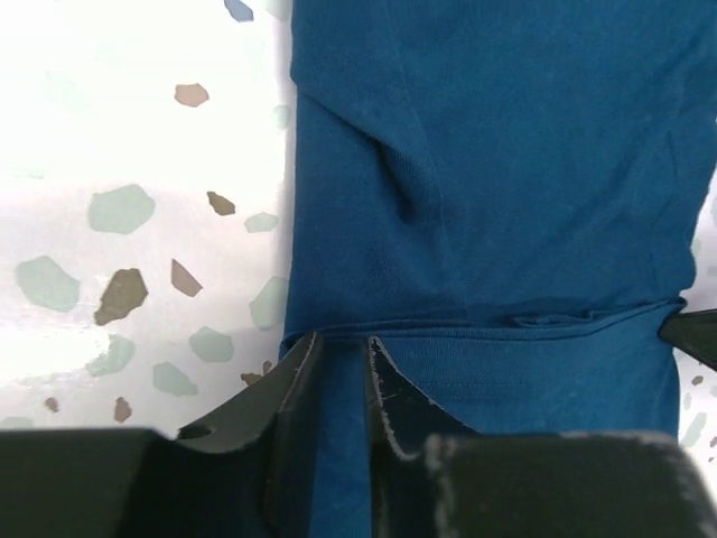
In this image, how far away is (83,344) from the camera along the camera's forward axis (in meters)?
0.138

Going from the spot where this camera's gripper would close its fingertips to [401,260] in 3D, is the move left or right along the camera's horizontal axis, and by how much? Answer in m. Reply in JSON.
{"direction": "right", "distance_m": 0.021}

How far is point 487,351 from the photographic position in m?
0.176

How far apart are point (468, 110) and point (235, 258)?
0.106 metres

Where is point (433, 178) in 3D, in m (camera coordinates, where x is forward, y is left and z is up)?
(0.159, -0.024, 0.034)

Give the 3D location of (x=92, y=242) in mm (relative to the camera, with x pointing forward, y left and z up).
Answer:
(135, 85, 9)

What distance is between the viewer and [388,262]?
0.526 feet

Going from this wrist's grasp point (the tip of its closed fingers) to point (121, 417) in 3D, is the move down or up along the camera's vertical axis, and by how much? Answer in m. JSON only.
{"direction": "down", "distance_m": 0.024}

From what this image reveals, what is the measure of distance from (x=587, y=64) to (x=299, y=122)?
0.434 ft

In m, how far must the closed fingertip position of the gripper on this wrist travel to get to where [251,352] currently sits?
0.035

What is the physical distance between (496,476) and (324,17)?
0.148 meters

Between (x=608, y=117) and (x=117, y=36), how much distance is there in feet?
0.653

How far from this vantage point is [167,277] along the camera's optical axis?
0.144 m

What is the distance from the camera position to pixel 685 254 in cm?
22.7

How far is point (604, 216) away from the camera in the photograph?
203 millimetres

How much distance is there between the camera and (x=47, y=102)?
12.5 centimetres

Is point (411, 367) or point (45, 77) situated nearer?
point (45, 77)

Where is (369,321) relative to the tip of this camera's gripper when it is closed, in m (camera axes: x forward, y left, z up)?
(0.015, -0.009, 0.006)

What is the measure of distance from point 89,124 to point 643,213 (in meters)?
0.236

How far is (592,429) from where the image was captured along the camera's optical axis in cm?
21.8

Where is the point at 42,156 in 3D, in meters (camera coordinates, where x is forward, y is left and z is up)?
(0.127, 0.095, 0.034)

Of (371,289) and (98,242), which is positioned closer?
(98,242)

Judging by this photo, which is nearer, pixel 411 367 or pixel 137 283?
pixel 137 283

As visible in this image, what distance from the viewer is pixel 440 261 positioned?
0.568ft

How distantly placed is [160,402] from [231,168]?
84mm
